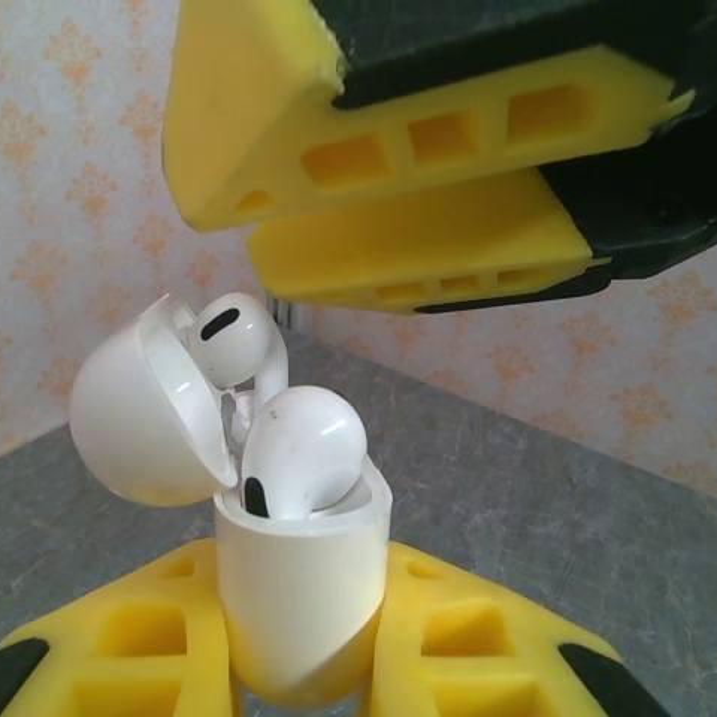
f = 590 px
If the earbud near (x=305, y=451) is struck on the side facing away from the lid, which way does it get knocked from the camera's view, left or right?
left
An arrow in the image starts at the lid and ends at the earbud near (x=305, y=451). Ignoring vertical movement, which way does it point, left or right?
right
